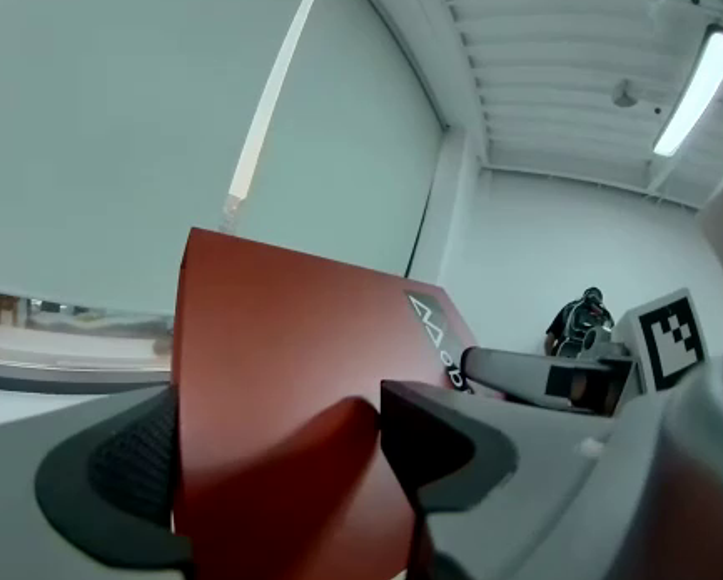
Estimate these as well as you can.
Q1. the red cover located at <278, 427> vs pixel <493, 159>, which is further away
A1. Pixel <493, 159>

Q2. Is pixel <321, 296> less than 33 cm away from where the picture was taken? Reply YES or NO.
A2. YES

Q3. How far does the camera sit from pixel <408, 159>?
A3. Roughly 163.6 cm

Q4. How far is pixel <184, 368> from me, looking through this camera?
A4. Roughly 8.5 cm

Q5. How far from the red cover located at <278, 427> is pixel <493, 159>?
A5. Roughly 343.6 cm

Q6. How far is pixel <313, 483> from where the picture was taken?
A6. Roughly 9.5 cm

